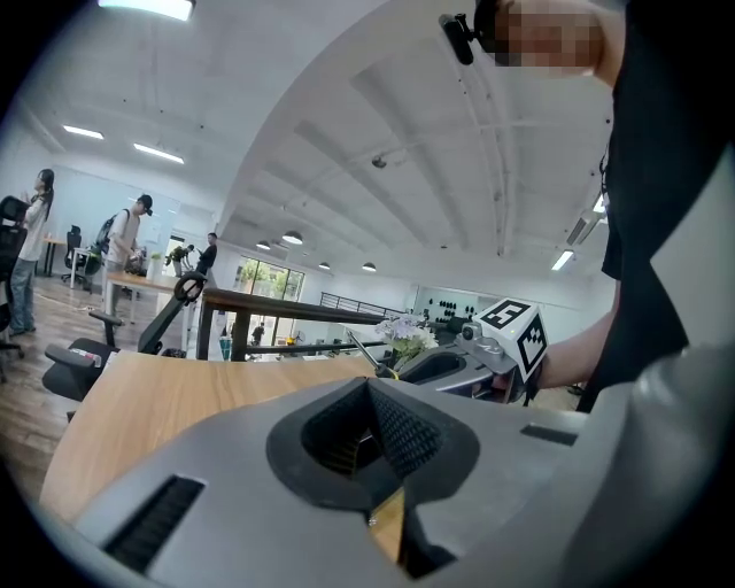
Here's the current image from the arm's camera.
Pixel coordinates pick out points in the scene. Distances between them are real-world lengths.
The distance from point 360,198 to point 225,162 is 3.30 m.
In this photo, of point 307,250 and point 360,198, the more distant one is point 307,250.
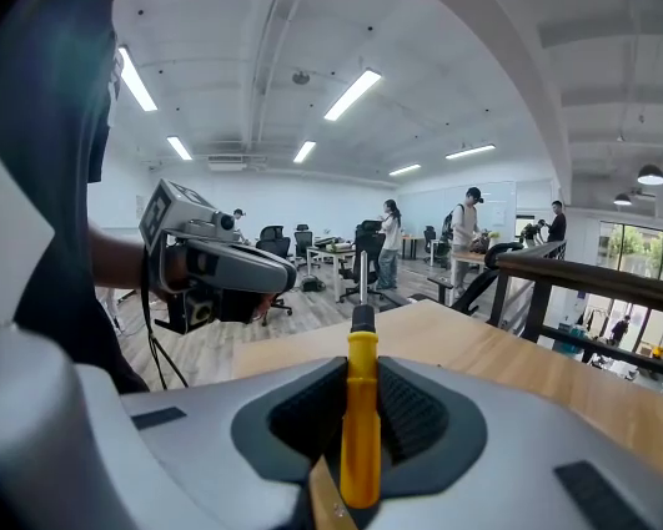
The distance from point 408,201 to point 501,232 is 3.06 m.
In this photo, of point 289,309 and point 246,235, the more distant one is point 246,235.
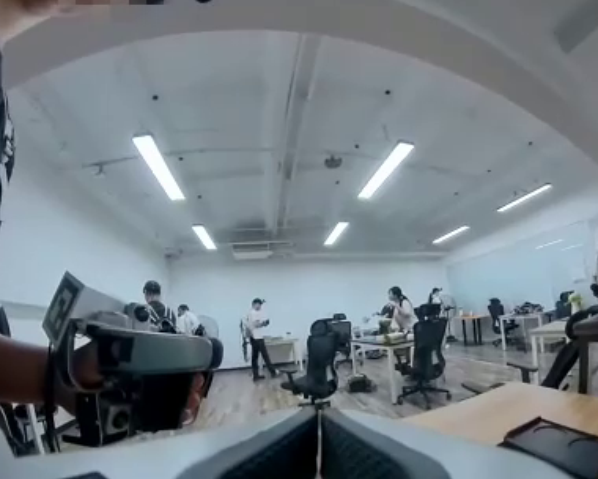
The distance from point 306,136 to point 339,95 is 0.74 m.
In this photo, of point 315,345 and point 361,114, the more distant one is point 361,114.
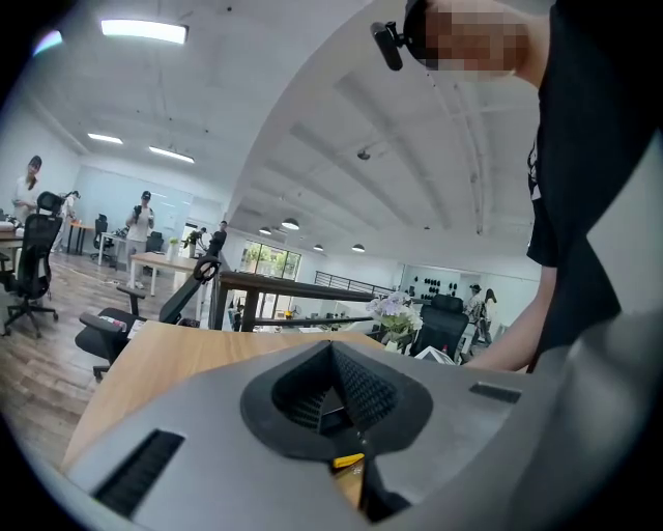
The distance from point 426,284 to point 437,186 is 4.25 m.
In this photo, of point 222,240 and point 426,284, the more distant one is point 426,284.
